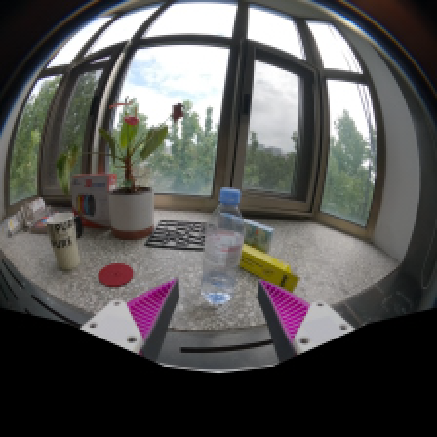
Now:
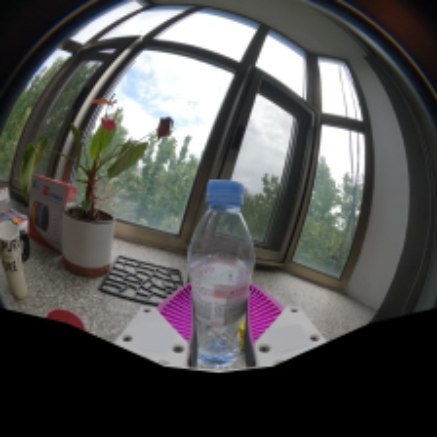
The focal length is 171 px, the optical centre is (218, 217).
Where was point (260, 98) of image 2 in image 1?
[259, 64]
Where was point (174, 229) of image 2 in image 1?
[207, 192]
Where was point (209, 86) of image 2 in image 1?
[210, 65]
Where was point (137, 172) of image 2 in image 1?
[166, 151]
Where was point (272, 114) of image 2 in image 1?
[275, 77]
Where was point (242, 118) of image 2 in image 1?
[246, 86]
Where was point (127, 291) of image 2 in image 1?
[169, 242]
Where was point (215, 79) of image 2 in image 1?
[213, 57]
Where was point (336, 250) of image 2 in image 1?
[359, 199]
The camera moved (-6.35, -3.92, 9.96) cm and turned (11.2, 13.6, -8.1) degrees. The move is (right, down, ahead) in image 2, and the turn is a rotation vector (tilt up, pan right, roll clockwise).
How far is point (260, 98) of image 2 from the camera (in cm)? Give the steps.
In image 1: (259, 64)
Lens distortion: too large to triangulate
Estimated depth ≈ 81.3 cm
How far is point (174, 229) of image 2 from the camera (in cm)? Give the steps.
In image 1: (207, 192)
Lens distortion: small
With the camera's turn undone = (207, 192) rotated by (-11.2, -13.6, 8.1) degrees = (167, 221)
Disparity in y = 221 - 229 = -8 px, too small to triangulate
Estimated depth ≈ 81.7 cm
